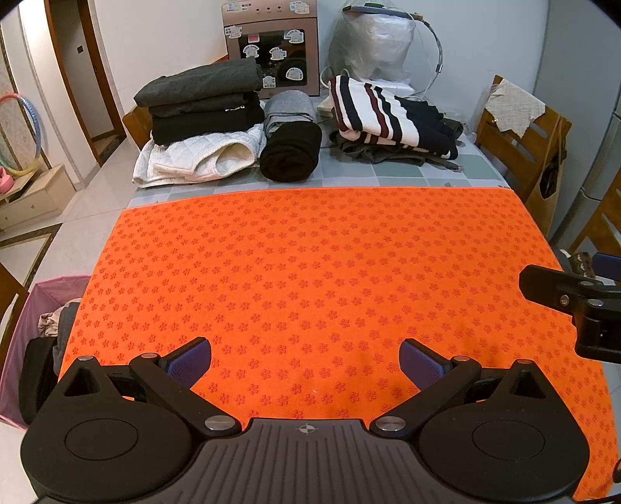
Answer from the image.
Query: How far is it from the spot at (164, 120) over to the spot at (490, 417)? [centimetres] Round it. Number only.
Result: 65
Query: delta depth the spot at (496, 152) vs the orange flower-patterned mat located at (310, 271)? [centimetres] Round it. Number only.
Result: 57
Query: Could you work out the distance between the striped sweater located at (392, 116) and the spot at (280, 277)? [centimetres] Round it. Number only.
Result: 38
Query: Give me the depth of the white quilted garment. [centimetres] Round it. Number only.
Result: 47
Query: Of the spot at (254, 31) and the spot at (505, 321), which has the smaller depth?
Result: spot at (505, 321)
